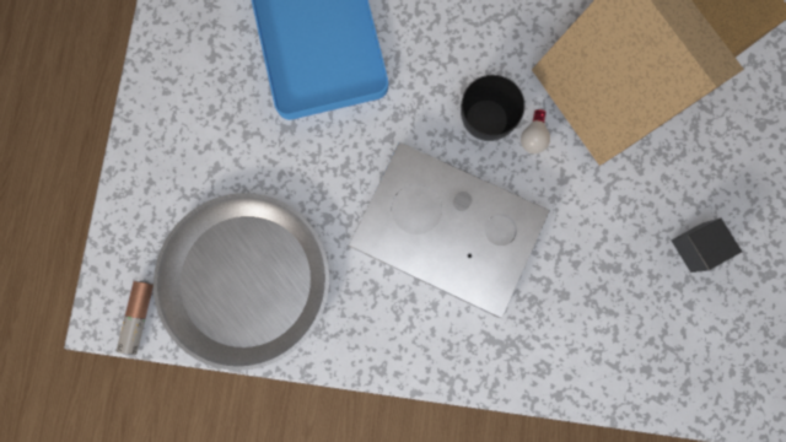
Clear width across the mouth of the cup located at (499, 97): 55 millimeters
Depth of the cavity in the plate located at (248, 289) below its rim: 14 millimeters
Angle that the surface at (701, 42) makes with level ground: 22°
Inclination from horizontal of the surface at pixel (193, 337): 36°
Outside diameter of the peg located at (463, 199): 15 millimeters
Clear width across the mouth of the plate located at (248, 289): 153 millimeters
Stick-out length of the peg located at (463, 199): 15 millimeters
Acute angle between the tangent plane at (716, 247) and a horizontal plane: 0°
